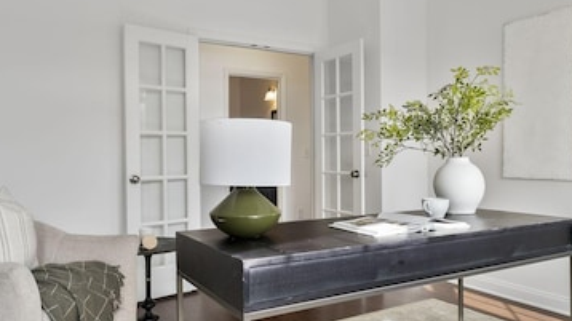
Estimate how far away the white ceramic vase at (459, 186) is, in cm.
206.1
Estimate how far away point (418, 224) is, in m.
1.721
